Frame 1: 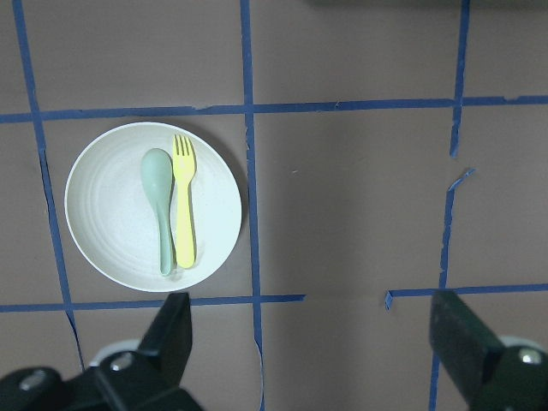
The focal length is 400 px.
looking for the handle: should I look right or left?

Left.

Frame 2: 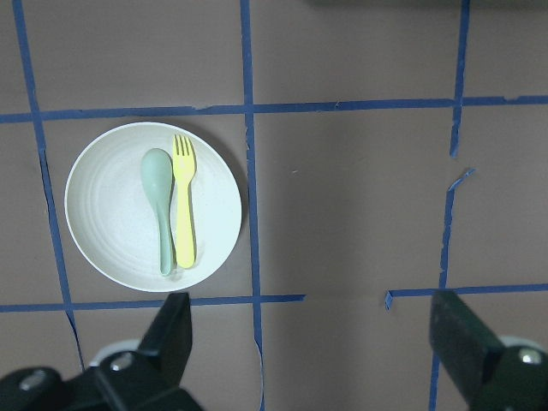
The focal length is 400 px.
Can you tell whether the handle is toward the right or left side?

Left.

